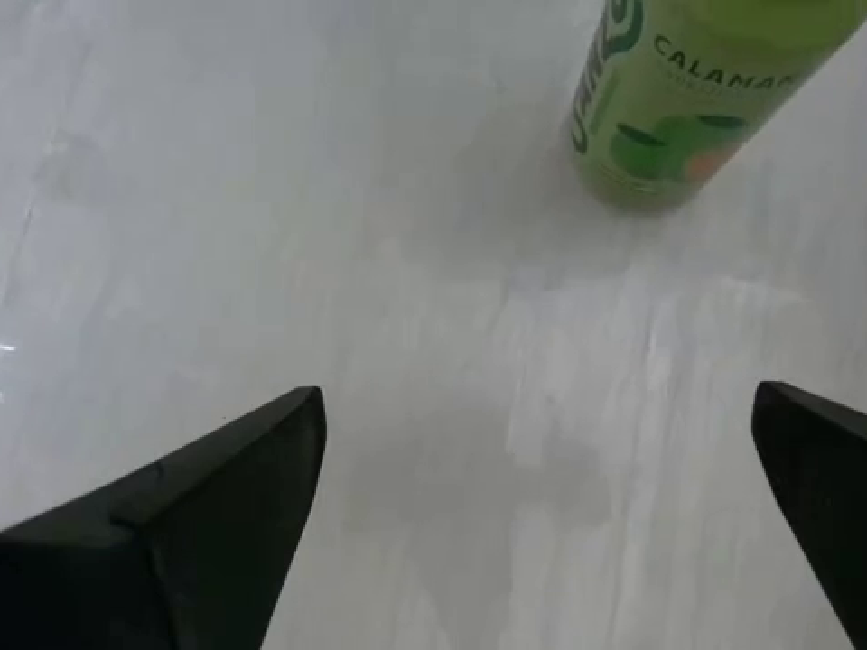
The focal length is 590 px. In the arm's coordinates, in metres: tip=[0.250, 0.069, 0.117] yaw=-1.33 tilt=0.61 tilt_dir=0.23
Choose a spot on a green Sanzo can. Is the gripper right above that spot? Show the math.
Green Sanzo can: at (699, 64)
Where the gripper would land: (513, 453)
Offset right in the image ≈ 0.047 m
Offset up in the image ≈ 0.098 m
Image right, in the arm's axes = (cos(yaw), sin(yaw)) = (cos(-1.33), sin(-1.33)) = (0.238, -0.971)
Image up, in the arm's axes = (-sin(yaw), cos(yaw)) = (0.971, 0.238)
Move = offset right · image right + offset up · image up = 0.047 · (0.238, -0.971) + 0.098 · (0.971, 0.238) = (0.106, -0.022) m
Goal = tip + move = (0.250, 0.069) + (0.106, -0.022) = (0.356, 0.047) m
Distance to move = √(0.106² + (-0.022)²) = 0.108 m
Lined up (within 0.02 m)? 0.108 ≥ 0.02, so no
